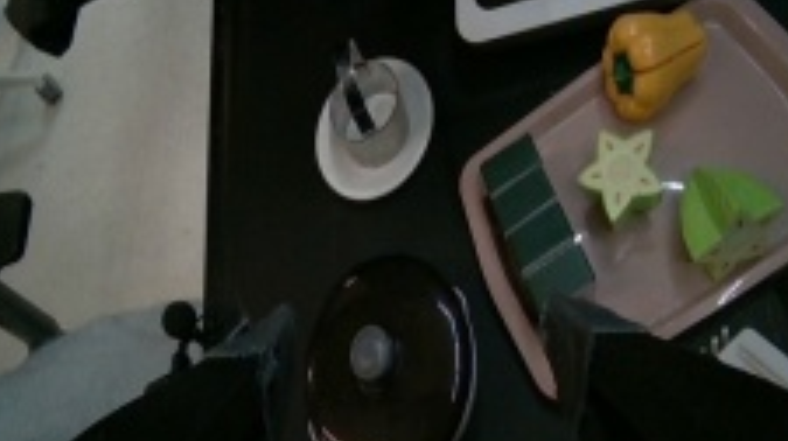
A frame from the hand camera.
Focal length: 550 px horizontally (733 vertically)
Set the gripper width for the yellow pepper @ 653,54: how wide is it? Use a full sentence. To fit around the yellow pepper @ 653,54, the fingers should spread 6.0 centimetres.
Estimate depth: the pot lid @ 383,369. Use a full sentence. The pot lid @ 383,369 has a depth from the camera of 32.7 centimetres.
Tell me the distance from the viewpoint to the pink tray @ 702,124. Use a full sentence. Seen from the camera, the pink tray @ 702,124 lies at a depth of 36.5 centimetres.
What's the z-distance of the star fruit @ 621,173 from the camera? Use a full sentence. The z-distance from the camera to the star fruit @ 621,173 is 34.5 centimetres.
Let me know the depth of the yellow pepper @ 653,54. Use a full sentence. The z-distance from the camera to the yellow pepper @ 653,54 is 35.9 centimetres.
